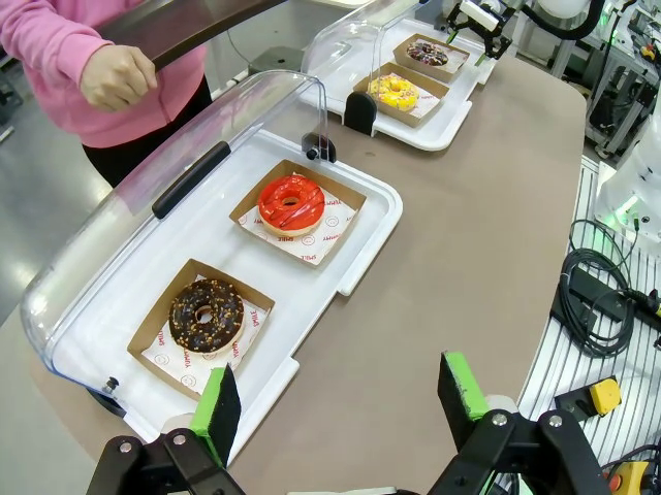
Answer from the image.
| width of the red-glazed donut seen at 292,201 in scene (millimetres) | 87 |
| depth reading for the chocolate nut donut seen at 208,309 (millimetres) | 419 |
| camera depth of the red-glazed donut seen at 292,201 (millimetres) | 503 |
